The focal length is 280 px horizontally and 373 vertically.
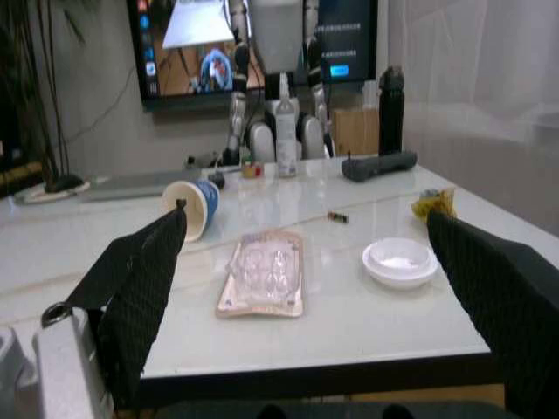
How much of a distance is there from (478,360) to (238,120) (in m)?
0.96

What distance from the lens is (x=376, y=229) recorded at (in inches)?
19.93

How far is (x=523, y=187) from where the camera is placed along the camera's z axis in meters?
1.10

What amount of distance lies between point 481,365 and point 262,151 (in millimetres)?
887

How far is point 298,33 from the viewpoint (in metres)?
1.07

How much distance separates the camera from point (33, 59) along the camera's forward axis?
221.2 cm

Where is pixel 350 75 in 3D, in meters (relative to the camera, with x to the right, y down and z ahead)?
(0.625, -0.854, 2.376)

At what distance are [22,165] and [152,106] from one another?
3.242 feet

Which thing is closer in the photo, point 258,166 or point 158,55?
point 258,166

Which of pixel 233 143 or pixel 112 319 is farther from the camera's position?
pixel 233 143

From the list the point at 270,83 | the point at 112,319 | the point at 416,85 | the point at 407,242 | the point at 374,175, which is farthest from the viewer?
the point at 416,85

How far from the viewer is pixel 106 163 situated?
2.59 metres

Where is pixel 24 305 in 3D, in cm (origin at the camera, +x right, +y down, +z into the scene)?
(-35.5, 10.1, 39.4)

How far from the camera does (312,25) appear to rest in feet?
3.63

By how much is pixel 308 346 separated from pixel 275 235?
224 mm

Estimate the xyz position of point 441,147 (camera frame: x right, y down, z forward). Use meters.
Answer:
(0.933, -0.269, 1.586)

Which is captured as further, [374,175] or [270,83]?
[270,83]

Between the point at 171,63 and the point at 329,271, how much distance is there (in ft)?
7.75

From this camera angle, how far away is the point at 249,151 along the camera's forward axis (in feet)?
3.75

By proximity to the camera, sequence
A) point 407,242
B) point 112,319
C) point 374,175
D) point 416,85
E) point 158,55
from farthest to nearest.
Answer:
point 158,55, point 416,85, point 374,175, point 407,242, point 112,319

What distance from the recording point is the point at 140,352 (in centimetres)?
8.1

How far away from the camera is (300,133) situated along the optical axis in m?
1.20

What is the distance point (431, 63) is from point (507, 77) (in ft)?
1.74
